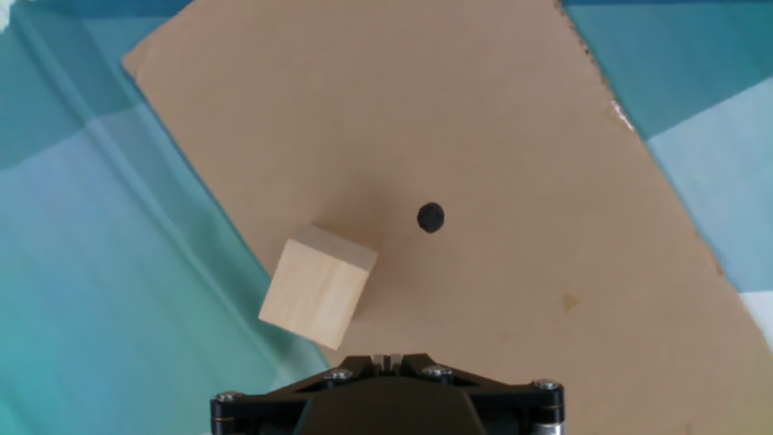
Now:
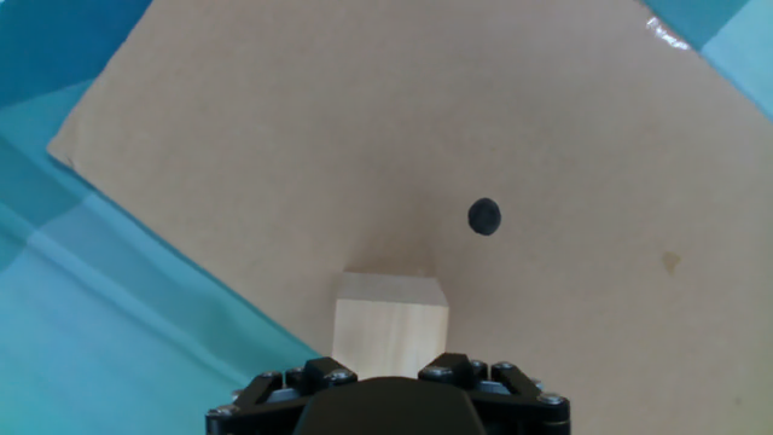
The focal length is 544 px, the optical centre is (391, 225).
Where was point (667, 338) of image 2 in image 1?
[547, 363]
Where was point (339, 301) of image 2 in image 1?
[289, 240]
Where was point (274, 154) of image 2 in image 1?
[285, 117]
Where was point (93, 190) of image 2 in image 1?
[144, 101]
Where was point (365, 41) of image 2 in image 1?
[379, 52]
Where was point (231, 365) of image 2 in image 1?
[204, 267]
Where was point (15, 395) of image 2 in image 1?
[41, 235]
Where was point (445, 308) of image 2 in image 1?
[366, 272]
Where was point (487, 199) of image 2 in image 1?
[436, 204]
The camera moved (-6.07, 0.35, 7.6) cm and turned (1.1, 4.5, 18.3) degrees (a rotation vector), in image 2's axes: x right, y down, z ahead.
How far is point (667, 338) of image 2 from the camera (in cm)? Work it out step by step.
Same point in image 1: (547, 363)
Lens distortion: small
With the camera's turn undone = (547, 363) rotated by (-1.1, -4.5, -18.3) degrees = (539, 322)
Disparity in x = 539 - 667 = -128 px
Pixels from centre = 539 - 391 = 148 px
Depth = (focal length × move right - pixels from centre × move ahead) / disparity = (544 × (-6.07) - 148 × 7.6) / (-128) = (-3302.08 - 1124.8) / (-128) = -4426.88 / (-128) = 34.6 cm
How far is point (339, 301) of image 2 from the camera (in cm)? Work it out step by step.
Same point in image 1: (289, 240)
Lens distortion: small
With the camera's turn undone = (289, 240) rotated by (-1.1, -4.5, -18.3) degrees = (256, 289)
Disparity in x = 256 - 339 = -83 px
Pixels from centre = 256 - 391 = -135 px
Depth = (focal length × move right - pixels from centre × move ahead) / disparity = (544 × (-6.07) - (-135) × 7.6) / (-83) = (-3302.08 - (-1026)) / (-83) = -2276.08 / (-83) = 27.4 cm
